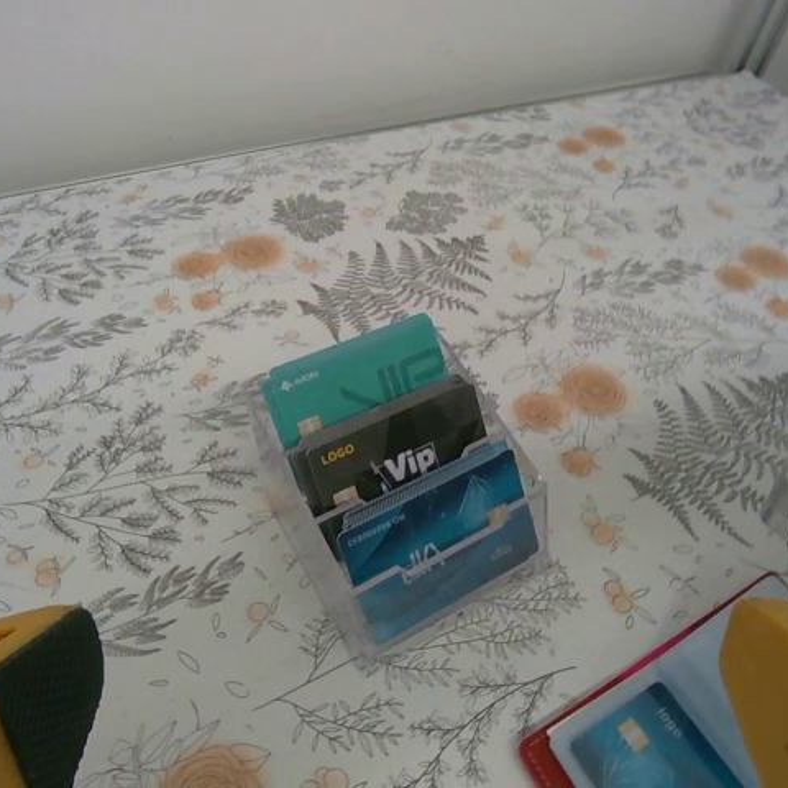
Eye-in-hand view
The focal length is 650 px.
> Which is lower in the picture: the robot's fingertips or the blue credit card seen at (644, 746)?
the blue credit card seen at (644, 746)
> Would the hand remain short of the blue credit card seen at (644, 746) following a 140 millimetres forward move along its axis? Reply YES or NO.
NO
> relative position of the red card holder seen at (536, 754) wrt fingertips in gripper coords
54 millimetres right, 173 millimetres down and 104 millimetres forward
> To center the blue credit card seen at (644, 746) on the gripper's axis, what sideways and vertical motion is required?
97 millimetres right and 168 millimetres down
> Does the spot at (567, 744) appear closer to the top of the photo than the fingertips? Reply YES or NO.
NO
